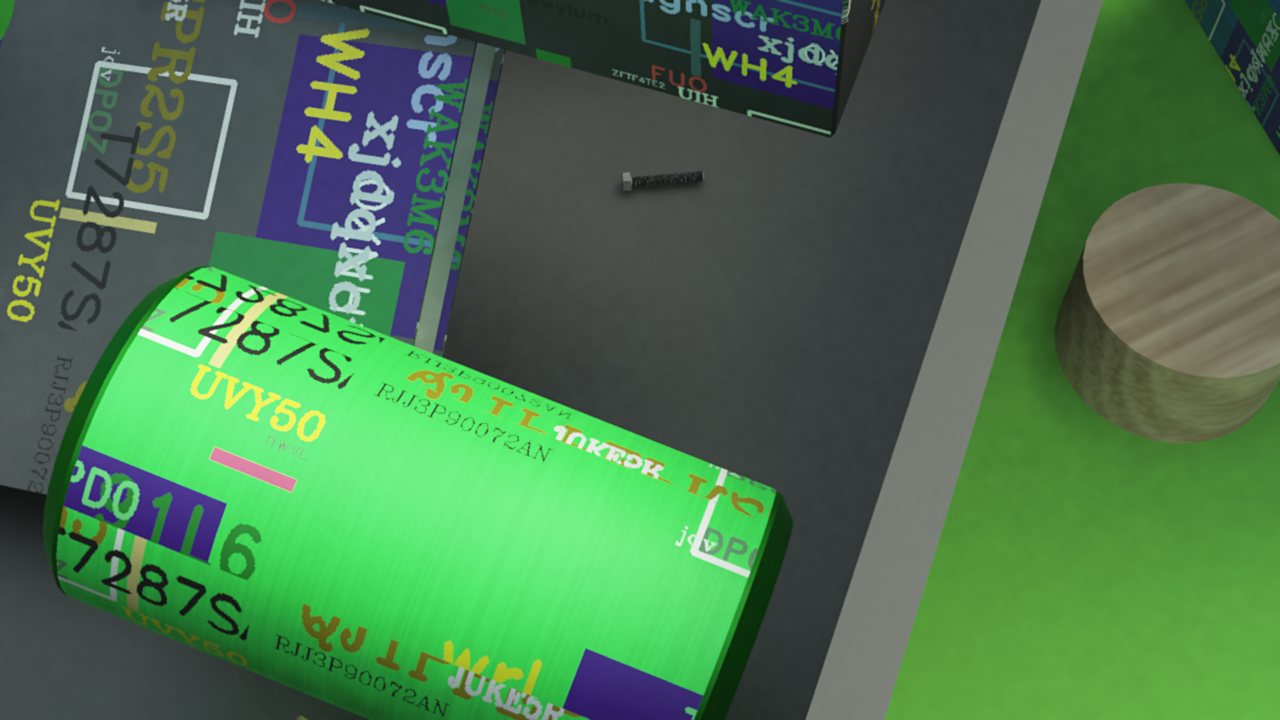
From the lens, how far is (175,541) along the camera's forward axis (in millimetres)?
303

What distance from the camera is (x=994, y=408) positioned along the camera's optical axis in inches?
17.43

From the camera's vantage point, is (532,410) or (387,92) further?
(387,92)

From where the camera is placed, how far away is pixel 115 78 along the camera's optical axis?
0.391 meters

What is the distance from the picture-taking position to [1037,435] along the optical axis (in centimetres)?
43.9

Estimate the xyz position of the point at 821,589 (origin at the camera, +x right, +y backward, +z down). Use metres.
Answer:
(0.042, -0.414, 0.053)

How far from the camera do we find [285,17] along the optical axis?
38.4 cm

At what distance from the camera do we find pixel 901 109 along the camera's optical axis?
0.487 m

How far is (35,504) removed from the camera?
1.383 ft

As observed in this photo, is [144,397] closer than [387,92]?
Yes

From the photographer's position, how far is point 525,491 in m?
0.303

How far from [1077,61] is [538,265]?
8.03 inches

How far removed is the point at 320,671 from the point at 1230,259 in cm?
24.2

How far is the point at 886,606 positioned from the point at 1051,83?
93 mm

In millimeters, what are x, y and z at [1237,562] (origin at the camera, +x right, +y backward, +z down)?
(140, -422, 48)

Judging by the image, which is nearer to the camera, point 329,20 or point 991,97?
point 329,20

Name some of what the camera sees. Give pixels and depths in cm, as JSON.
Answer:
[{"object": "bolt", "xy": [659, 179], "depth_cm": 47.0}, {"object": "cylinder", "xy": [1175, 313], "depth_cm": 42.0}]

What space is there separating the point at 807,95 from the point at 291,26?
4.57 inches
